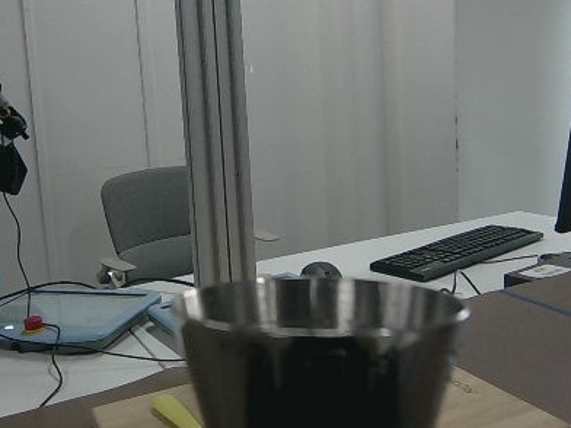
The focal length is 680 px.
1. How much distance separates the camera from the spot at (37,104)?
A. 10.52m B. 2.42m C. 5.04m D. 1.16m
B.
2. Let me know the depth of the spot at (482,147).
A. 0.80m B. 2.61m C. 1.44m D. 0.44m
B.
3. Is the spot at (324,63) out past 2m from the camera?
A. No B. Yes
B.
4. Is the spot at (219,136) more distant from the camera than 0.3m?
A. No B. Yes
B.
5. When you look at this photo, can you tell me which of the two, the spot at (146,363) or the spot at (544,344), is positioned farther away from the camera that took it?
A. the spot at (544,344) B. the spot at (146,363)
B.
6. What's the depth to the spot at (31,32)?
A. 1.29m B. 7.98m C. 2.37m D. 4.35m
C.
